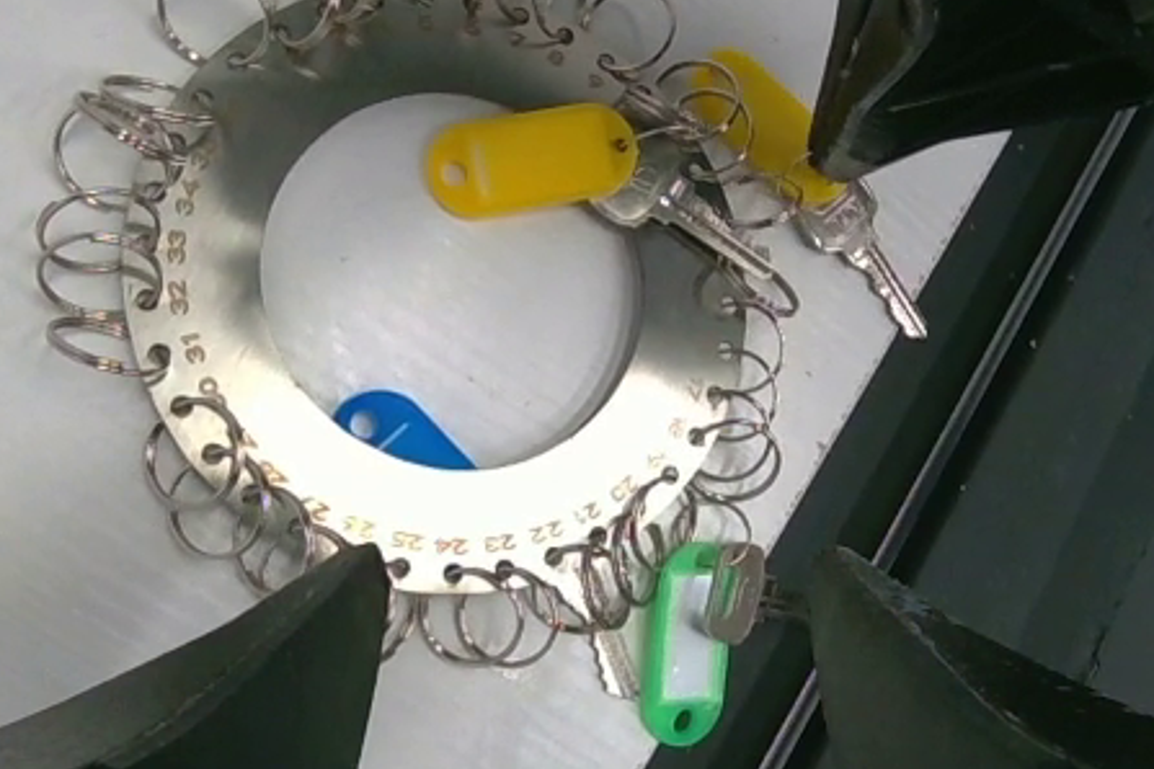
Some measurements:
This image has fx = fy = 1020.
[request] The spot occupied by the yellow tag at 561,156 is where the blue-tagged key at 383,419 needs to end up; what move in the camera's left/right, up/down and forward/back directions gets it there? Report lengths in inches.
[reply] 1.5 right, 2.4 up, 0.5 forward
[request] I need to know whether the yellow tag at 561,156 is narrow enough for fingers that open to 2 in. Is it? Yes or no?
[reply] Yes.
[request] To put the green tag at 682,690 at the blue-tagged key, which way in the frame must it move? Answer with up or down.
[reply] up
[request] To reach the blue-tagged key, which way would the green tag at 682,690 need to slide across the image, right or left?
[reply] left
